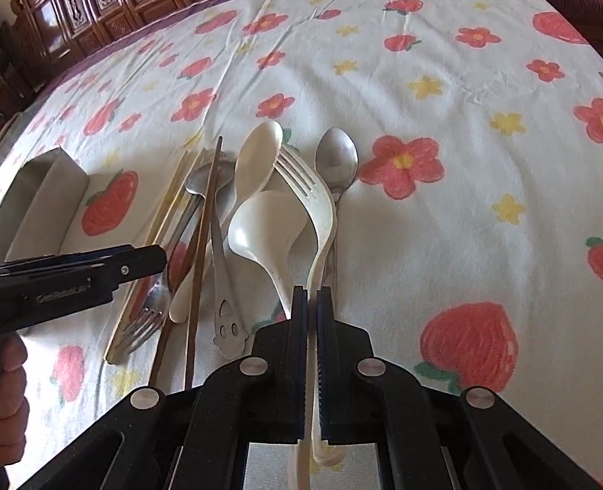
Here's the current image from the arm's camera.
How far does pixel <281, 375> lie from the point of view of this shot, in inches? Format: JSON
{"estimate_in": 3.3}
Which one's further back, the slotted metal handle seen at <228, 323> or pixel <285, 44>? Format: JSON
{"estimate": "pixel <285, 44>"}
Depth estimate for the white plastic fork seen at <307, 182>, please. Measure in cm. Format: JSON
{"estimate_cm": 20.8}
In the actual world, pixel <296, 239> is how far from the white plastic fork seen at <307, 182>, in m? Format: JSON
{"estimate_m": 0.035}
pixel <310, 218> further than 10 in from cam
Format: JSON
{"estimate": false}
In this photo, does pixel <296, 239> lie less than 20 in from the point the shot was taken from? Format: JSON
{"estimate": true}
